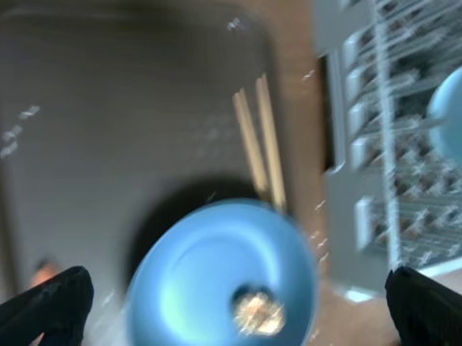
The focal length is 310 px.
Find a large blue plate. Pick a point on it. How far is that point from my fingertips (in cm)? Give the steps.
Where the fingertips would meet: pixel (239, 284), depth ~ 9.5 cm
Large blue plate: pixel (234, 249), depth ~ 35.6 cm
Forward = object depth - fingertip depth = 35.6 - 9.5 = 26.1 cm
Right of the fingertips ~ -0.8 cm
Down from the fingertips ~ 5.3 cm
Straight-line distance = sqrt(forward**2 + right**2 + down**2) = sqrt(26.1**2 + (-0.8)**2 + 5.3**2) = 26.6 cm
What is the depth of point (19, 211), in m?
0.274
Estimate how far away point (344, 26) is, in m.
0.361
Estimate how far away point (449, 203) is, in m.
0.486
